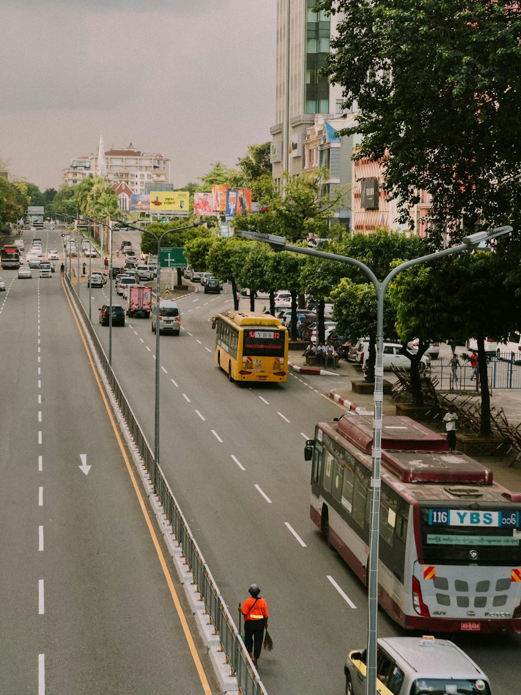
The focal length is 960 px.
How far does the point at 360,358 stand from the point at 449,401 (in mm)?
14413

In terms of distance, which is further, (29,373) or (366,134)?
(29,373)

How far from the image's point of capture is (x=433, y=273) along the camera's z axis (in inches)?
1417

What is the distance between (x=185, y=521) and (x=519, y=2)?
724 inches

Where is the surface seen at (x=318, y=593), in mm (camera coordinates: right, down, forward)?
(1318, 5567, 21734)

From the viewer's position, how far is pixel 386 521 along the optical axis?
781 inches

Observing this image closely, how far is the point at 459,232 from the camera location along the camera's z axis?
32.8 meters

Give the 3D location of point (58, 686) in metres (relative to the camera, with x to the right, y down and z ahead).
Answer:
(-3.53, 5.93, 16.77)

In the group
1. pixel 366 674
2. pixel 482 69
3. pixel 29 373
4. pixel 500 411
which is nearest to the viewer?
pixel 366 674

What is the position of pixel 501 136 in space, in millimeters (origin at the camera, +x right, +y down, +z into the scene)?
(7380, -6449, 29281)

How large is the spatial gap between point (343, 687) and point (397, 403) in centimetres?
2785

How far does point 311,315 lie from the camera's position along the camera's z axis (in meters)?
74.3

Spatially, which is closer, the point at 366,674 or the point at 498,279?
the point at 366,674

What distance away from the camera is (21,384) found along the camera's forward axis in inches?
1969

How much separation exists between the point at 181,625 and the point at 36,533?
7870 millimetres

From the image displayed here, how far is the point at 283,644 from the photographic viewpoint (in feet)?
61.8

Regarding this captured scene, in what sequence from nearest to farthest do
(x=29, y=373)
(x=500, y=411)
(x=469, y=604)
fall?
(x=469, y=604) < (x=500, y=411) < (x=29, y=373)

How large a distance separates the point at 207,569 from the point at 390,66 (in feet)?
60.8

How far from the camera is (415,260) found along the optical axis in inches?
632

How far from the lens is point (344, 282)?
4619 centimetres

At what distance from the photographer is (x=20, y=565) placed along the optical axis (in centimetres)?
2344

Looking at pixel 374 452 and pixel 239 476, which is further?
pixel 239 476

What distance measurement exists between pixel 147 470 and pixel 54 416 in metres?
11.5
